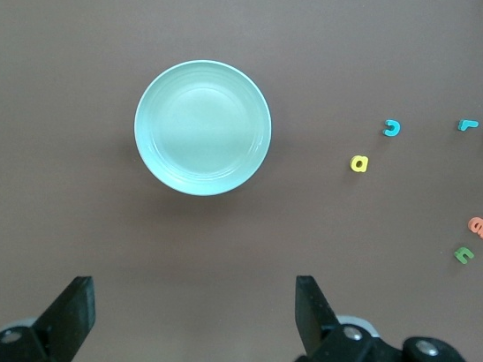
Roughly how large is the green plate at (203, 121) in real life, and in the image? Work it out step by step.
Actual size ≈ 19.5 cm
Opposite edges: (134, 127), (270, 127)
Size in pixels = 270 - 134 = 136 px
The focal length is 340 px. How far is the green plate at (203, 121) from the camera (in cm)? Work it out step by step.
Depth = focal length * actual size / size in pixels = 340 * 19.5 / 136 = 48.8 cm
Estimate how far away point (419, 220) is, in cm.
56.0
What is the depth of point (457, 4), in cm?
48.9
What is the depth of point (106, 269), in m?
0.567
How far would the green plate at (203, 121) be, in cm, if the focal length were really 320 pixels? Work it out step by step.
Depth = focal length * actual size / size in pixels = 320 * 19.5 / 136 = 45.9 cm
